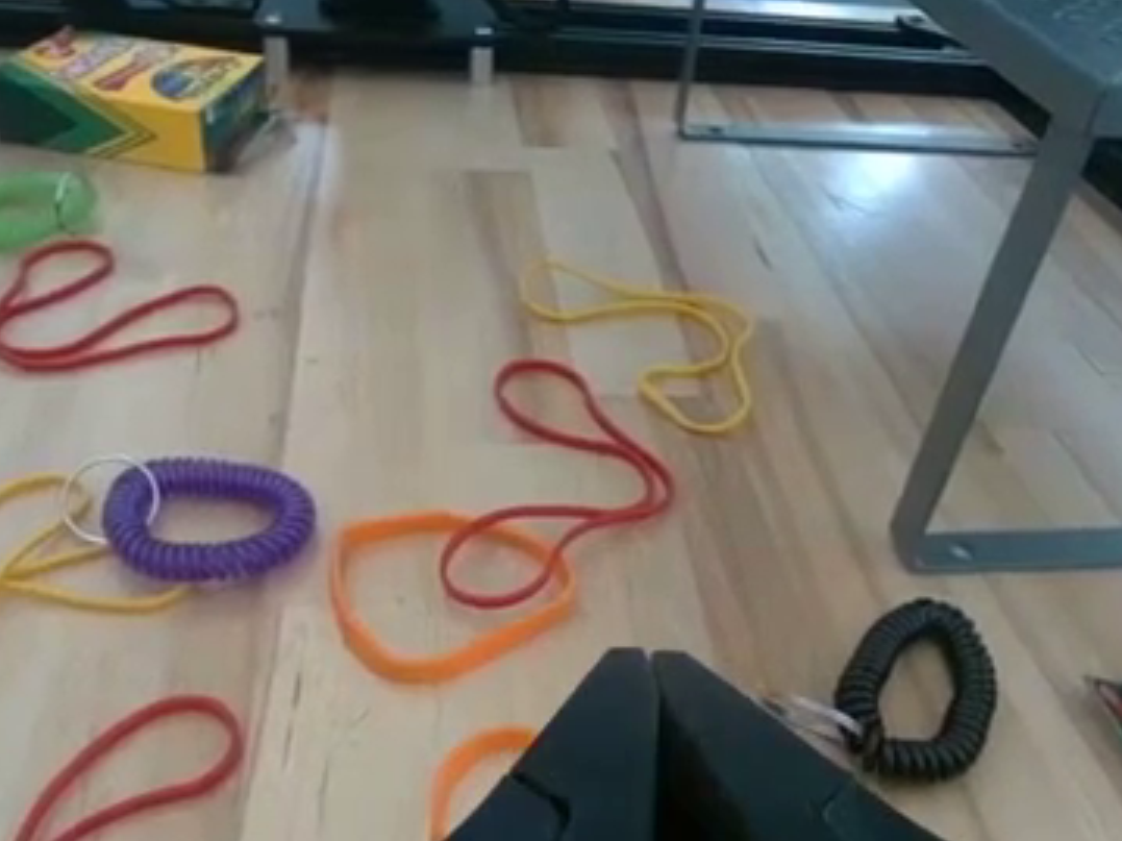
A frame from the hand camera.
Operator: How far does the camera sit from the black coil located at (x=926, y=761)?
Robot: 22.7 cm
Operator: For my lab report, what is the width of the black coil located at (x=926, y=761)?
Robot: 3.9 cm
